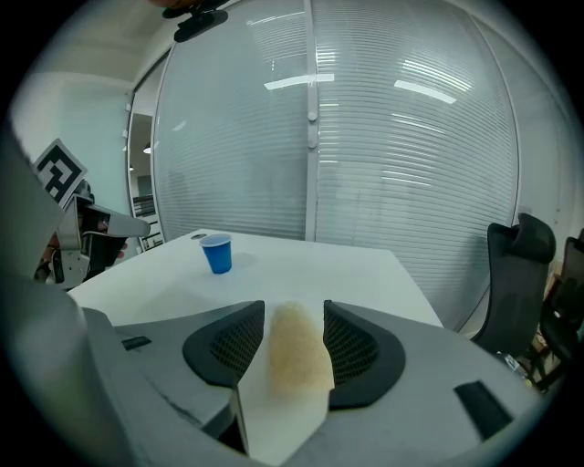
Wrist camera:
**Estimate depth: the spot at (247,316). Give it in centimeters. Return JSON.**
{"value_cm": 7.8}

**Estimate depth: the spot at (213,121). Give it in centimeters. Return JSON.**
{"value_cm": 45.9}

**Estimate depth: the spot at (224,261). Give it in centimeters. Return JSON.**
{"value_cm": 27.4}

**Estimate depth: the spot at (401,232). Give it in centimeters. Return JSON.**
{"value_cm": 40.6}

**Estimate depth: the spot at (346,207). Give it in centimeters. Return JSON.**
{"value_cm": 43.7}

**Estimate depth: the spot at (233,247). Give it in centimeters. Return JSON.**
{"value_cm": 40.6}

